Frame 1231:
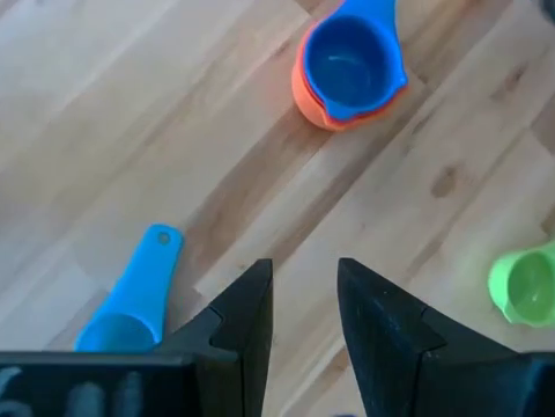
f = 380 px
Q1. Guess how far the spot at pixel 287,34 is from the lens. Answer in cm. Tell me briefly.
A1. Somewhere near 33.7 cm.

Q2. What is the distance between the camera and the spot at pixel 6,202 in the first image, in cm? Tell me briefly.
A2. I'd estimate 30.0 cm.

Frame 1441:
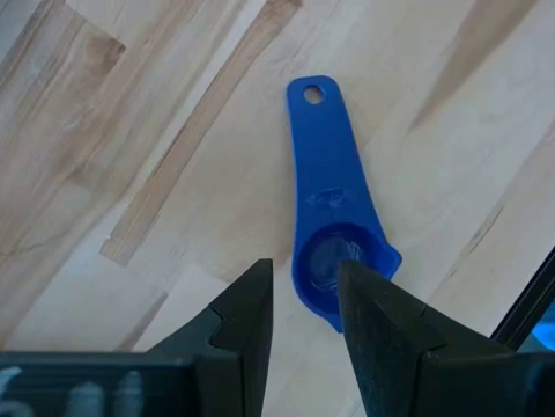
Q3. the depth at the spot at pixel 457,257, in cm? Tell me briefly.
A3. It's roughly 23.0 cm from the lens.

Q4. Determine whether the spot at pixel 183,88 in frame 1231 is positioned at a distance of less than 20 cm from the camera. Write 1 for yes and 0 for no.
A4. 0

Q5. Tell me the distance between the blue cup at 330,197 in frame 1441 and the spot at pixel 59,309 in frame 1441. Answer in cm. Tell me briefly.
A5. approx 15.9 cm

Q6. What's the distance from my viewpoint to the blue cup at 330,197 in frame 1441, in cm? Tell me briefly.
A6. Depth: 19.2 cm.

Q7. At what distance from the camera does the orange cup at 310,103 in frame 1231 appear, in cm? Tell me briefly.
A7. About 29.3 cm from the camera.

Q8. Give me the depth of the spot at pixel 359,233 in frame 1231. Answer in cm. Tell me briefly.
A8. 33.9 cm, roughly.

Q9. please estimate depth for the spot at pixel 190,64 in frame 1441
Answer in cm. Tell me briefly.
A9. It's roughly 19.6 cm from the lens.

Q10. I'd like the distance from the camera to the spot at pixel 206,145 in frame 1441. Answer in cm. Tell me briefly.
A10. Close to 20.2 cm.

